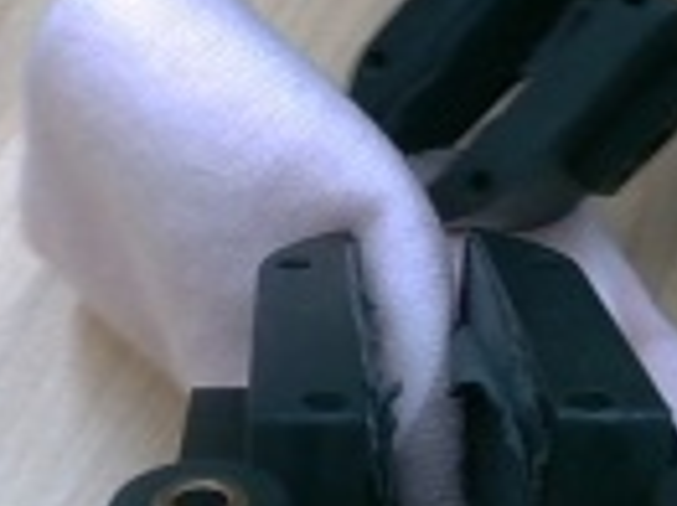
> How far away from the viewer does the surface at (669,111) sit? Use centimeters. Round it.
13 centimeters.
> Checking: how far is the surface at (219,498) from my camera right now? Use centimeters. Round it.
7 centimeters.
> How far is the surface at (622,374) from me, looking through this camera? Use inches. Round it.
3 inches.
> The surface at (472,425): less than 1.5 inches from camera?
No.
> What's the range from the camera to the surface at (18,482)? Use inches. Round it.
6 inches.
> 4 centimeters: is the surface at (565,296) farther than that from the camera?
Yes.
